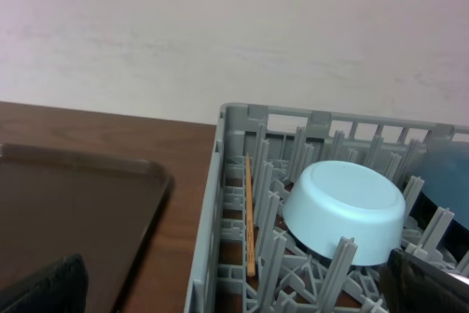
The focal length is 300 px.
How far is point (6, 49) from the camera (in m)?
0.58
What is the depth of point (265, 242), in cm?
29.0
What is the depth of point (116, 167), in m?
0.45
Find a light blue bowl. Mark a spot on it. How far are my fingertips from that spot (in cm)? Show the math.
Where the fingertips would meet: at (228, 278), depth ≈ 9.5 cm
Light blue bowl: at (345, 202), depth ≈ 26.2 cm
Forward = object depth - fingertip depth = 26.2 - 9.5 = 16.7 cm
Right of the fingertips ≈ 10.1 cm
Down from the fingertips ≈ -0.4 cm
Total distance = √(forward² + right² + down²) = √(16.7² + 10.1² + (-0.4)²) = 19.5 cm
